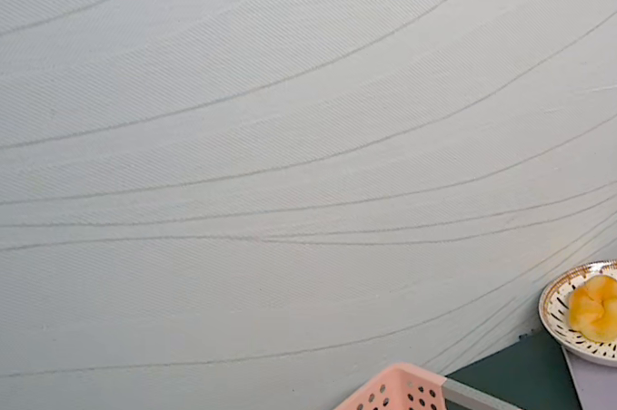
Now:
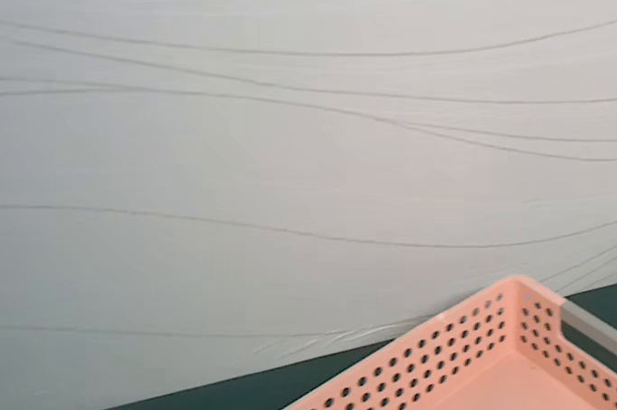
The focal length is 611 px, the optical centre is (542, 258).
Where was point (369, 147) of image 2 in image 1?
[227, 267]
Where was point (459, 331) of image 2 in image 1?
out of view
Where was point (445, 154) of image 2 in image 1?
[308, 260]
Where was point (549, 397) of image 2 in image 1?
out of view
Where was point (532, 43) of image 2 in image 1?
[377, 145]
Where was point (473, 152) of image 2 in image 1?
[336, 253]
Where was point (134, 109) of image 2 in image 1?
out of view
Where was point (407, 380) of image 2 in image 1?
out of view
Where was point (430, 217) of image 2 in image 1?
[301, 323]
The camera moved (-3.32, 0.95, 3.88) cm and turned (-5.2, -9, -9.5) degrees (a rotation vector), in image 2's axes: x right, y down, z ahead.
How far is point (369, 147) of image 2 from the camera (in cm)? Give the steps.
In image 1: (227, 267)
Lens distortion: small, but non-square pixels can throw off triangulation
Depth by eye ≈ 54.5 cm
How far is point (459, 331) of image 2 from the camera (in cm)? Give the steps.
In image 1: out of view, so can't triangulate
Depth by eye ≈ 54.5 cm
